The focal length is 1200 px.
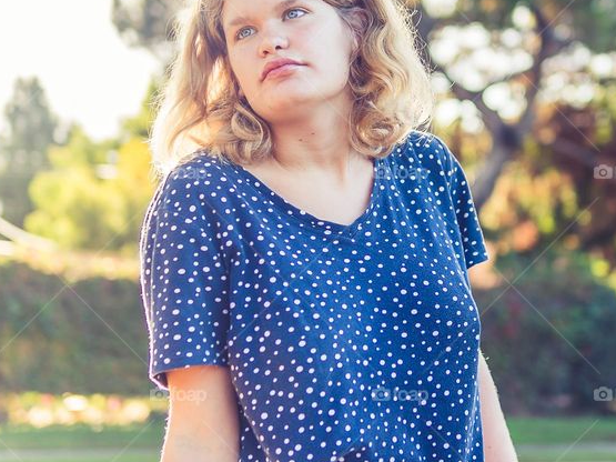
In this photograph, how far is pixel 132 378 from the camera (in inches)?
466

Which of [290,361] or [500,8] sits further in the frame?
[500,8]

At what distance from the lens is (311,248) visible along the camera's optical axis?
1.64m

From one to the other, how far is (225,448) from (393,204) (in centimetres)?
45

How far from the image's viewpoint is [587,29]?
47.3 feet

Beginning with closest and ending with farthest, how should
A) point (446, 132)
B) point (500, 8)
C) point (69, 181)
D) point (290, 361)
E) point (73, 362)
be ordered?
point (290, 361), point (73, 362), point (500, 8), point (446, 132), point (69, 181)

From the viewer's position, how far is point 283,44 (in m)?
1.72

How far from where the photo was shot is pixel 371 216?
1.74 m

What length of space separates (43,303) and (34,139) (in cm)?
867

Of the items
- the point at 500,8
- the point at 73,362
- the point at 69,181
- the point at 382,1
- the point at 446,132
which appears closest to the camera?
the point at 382,1

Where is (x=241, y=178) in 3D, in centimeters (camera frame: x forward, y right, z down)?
(167, -9, -7)

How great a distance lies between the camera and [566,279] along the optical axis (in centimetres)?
1313

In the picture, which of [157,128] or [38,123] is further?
[38,123]

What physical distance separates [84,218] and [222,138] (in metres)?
17.9

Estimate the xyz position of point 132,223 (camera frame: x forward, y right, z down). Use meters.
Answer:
(16.75, -2.42, -0.10)

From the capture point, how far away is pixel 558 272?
13.2 meters

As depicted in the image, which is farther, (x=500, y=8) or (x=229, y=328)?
(x=500, y=8)

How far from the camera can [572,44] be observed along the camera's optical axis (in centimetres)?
1577

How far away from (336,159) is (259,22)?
235 mm

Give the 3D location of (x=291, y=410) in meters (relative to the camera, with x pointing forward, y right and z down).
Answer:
(1.54, -0.02, 0.23)

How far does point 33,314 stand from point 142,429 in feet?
5.09

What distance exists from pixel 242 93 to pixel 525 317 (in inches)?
444

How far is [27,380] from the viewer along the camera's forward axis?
38.2ft
